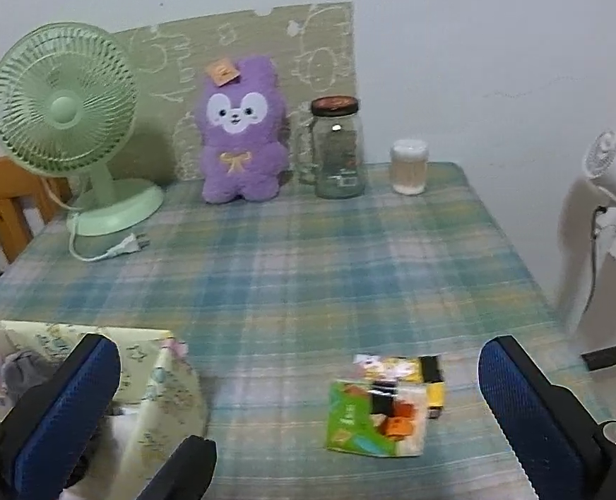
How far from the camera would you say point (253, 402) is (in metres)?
0.35

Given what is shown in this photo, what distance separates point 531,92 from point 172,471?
2.607 feet

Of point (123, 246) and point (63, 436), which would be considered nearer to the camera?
point (63, 436)

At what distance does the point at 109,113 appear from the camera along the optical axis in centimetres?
51.8

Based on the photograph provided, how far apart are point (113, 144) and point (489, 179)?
651mm

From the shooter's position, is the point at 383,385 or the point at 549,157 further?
the point at 549,157

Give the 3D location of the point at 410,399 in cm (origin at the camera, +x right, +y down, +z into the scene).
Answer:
(7.2, 10.6, 28.8)

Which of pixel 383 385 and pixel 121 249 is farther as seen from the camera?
pixel 121 249

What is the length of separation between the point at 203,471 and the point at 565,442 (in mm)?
87

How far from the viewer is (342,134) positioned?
606 mm

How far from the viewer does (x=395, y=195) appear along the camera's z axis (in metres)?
0.65

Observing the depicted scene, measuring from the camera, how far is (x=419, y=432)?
28.5 centimetres

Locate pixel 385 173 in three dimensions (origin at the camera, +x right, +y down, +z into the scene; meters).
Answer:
(0.131, -0.128, 0.718)

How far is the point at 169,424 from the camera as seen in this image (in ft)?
0.84

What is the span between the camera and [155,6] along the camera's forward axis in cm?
59.5

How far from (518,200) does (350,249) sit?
0.45 metres

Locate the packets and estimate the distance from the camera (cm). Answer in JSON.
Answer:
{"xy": [380, 410], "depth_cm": 29.3}

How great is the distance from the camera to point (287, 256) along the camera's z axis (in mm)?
535
